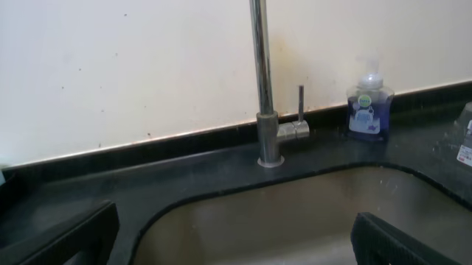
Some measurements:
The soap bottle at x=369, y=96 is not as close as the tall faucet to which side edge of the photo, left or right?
left

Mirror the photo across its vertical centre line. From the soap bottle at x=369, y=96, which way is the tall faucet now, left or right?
right

